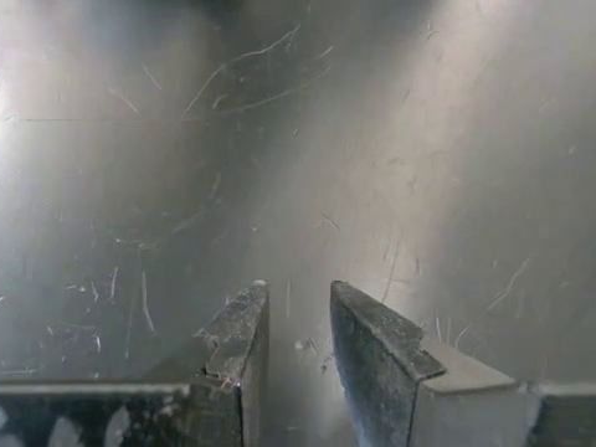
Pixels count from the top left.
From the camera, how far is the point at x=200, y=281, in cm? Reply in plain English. Measured from the camera, the point at x=200, y=281 is 19.5 cm away.
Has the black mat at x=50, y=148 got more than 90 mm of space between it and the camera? Yep.
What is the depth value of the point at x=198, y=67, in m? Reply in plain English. The point at x=198, y=67 has a depth from the camera of 0.238 m.
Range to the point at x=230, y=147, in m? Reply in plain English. The point at x=230, y=147 lies at roughly 0.221 m from the camera.
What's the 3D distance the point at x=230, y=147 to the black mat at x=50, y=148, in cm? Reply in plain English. The direct distance between the point at x=230, y=147 and the black mat at x=50, y=148 works out to 10.1 cm.
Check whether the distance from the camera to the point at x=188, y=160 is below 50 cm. Yep.
